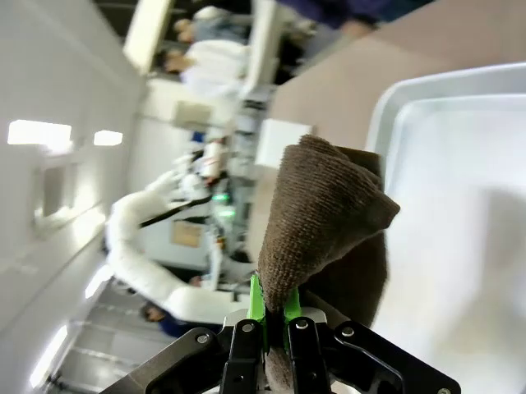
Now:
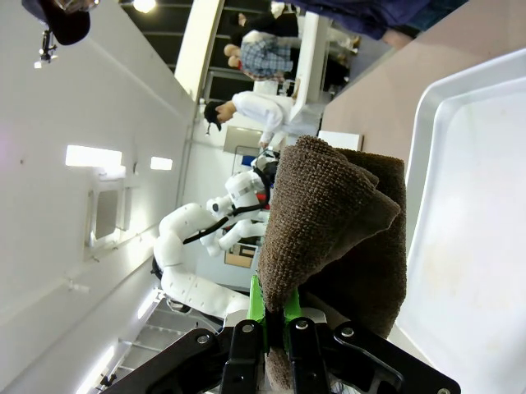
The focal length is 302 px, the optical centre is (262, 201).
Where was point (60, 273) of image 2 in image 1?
[7, 256]
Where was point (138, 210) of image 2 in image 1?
[85, 186]
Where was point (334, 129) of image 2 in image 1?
[285, 114]
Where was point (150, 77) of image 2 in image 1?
[102, 49]
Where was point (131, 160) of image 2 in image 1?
[79, 135]
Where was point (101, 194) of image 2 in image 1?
[47, 171]
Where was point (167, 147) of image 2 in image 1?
[115, 122]
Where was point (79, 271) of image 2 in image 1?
[26, 252]
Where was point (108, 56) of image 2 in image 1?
[60, 28]
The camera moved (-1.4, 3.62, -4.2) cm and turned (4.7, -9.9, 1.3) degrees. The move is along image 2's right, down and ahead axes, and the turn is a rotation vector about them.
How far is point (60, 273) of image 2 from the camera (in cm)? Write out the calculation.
Same point in image 1: (7, 256)
Lens distortion: too large to triangulate
Depth by eye ≈ 216.2 cm
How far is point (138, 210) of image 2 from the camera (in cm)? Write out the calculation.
Same point in image 1: (85, 186)
Lens distortion: too large to triangulate
Depth by eye ≈ 387.1 cm
